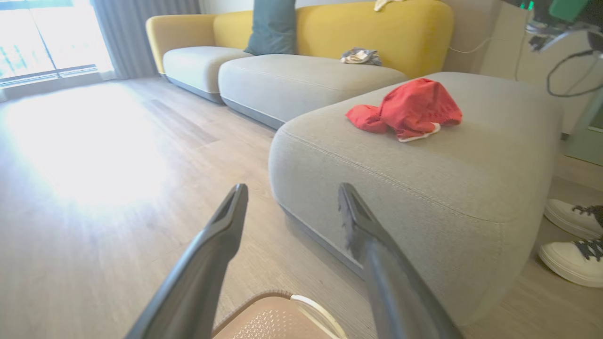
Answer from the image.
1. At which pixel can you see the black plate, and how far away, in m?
not in frame
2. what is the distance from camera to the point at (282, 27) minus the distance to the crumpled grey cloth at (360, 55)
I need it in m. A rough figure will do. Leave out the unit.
0.4
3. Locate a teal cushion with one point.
(273, 25)
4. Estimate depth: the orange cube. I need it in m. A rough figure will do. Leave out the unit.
not found
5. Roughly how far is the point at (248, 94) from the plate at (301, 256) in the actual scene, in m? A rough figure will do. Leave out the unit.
no plate in view
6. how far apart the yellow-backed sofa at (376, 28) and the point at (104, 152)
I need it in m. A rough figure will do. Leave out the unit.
1.6
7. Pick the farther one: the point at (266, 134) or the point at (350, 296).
point at (266, 134)
